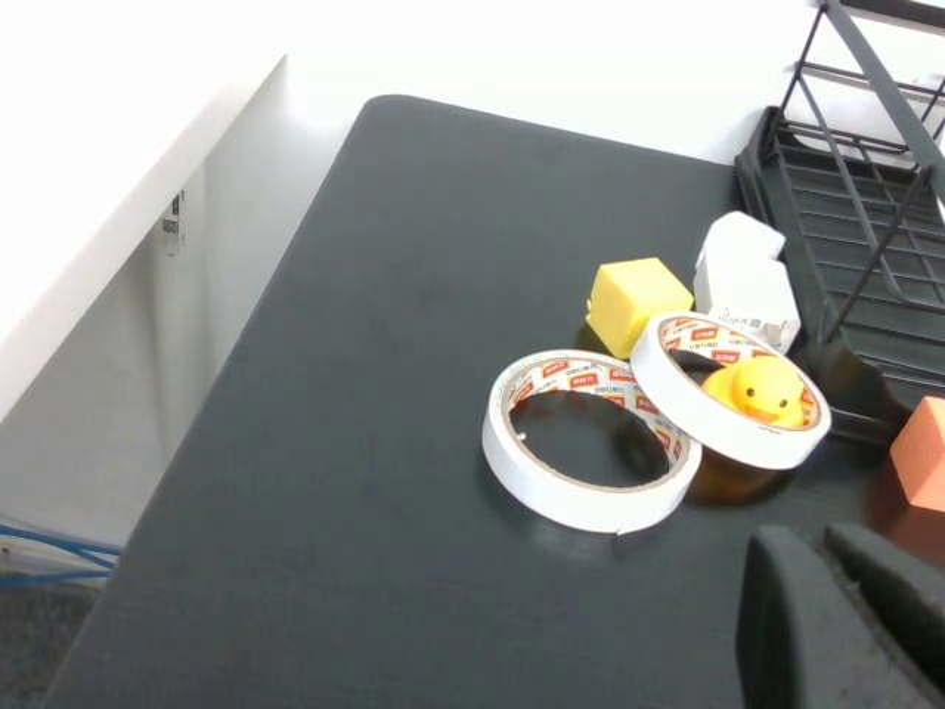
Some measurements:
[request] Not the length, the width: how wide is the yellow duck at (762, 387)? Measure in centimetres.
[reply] Around 3.9 cm across.
